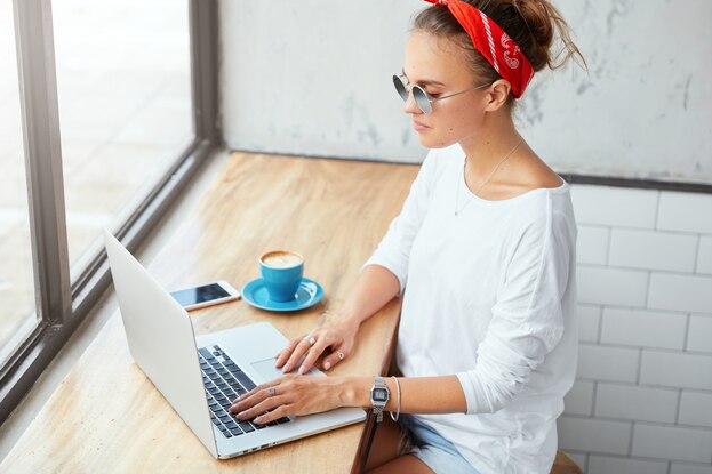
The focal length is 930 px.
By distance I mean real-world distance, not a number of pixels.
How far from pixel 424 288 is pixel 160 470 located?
66 cm

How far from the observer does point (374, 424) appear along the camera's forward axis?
5.72 feet

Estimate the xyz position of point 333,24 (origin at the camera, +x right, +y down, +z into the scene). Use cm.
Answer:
(-6, -59, 257)

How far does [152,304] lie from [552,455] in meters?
0.86

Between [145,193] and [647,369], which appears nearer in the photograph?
[145,193]

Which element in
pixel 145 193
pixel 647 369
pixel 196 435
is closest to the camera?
pixel 196 435

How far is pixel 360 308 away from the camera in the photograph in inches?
72.7

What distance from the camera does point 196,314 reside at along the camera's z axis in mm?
1826

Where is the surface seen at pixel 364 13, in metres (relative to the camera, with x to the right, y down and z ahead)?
(0.02, -0.61, 2.54)

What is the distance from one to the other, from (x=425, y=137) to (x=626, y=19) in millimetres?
1005

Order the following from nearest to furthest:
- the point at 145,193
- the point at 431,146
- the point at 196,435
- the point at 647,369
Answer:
1. the point at 196,435
2. the point at 431,146
3. the point at 145,193
4. the point at 647,369

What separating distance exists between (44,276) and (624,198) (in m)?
1.58

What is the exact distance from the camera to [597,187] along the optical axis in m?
2.58

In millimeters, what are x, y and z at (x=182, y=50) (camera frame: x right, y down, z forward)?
(-502, -538, 2687)

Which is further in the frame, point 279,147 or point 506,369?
point 279,147

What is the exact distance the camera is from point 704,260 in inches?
102

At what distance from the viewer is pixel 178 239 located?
2.15 metres

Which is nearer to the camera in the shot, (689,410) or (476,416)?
(476,416)

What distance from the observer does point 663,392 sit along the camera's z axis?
2766 millimetres

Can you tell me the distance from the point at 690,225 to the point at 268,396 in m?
1.54

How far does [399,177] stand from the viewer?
259 centimetres

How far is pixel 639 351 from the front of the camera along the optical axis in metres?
2.73

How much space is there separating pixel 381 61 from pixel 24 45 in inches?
46.3
